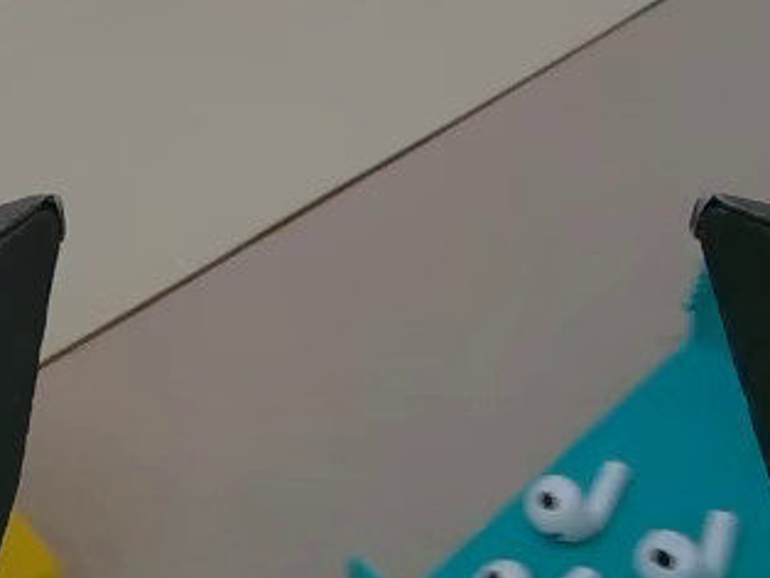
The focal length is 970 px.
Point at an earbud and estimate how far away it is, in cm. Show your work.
Pixel: (557, 508)
Opposite edges: (528, 516), (619, 495)
Apparent size = sqrt((619 - 528)^2 + (516 - 495)^2) = 93 px
True size ≈ 2.5 cm
Distance from the camera = focal length * true size / apparent size = 970 * 2.5 / 93 = 26.1 cm
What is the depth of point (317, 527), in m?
0.26
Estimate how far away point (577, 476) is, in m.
0.26
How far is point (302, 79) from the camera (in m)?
0.50
